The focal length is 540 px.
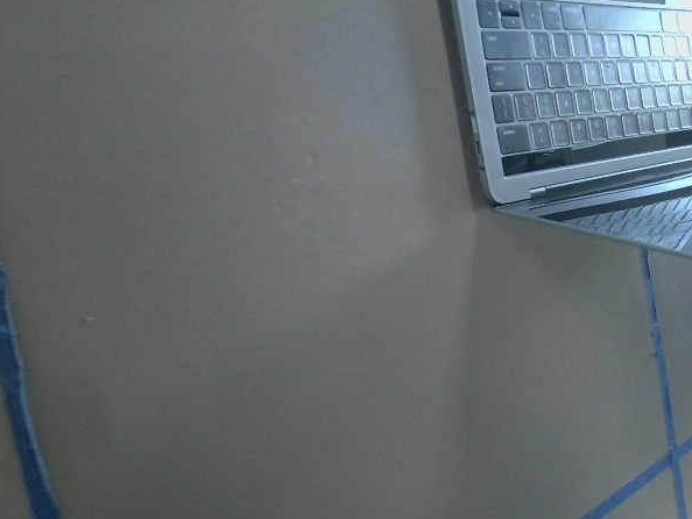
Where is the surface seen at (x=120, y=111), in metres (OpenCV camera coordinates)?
(-0.092, -0.061, 0.222)

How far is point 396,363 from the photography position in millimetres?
286

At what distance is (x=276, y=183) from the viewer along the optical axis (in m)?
0.26

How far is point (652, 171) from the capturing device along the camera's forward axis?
400 millimetres

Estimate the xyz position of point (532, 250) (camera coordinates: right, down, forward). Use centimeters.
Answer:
(11.8, -0.5, 34.3)

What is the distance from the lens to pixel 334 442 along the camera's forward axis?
0.27 m

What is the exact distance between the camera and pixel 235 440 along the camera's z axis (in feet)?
0.79

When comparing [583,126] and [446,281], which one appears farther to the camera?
[583,126]

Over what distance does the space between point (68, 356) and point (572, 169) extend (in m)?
0.31

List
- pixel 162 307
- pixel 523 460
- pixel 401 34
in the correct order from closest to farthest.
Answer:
pixel 162 307 < pixel 401 34 < pixel 523 460

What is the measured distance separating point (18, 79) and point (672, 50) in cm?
44.4

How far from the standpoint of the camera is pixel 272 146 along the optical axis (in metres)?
0.26

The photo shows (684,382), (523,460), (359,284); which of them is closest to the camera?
(359,284)

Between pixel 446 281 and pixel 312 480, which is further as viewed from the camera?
pixel 446 281

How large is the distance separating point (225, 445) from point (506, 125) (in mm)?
237

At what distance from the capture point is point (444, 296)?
1.001ft

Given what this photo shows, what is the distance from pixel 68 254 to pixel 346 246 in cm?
12.6

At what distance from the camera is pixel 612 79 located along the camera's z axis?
38.0 centimetres

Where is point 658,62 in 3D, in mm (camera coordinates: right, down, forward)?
(236, -149, 412)

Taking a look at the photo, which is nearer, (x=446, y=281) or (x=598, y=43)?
(x=446, y=281)

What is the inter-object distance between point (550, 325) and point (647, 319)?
10.8 cm

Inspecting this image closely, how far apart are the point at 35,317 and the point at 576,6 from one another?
14.45 inches

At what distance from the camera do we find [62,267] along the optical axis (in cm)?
20.8
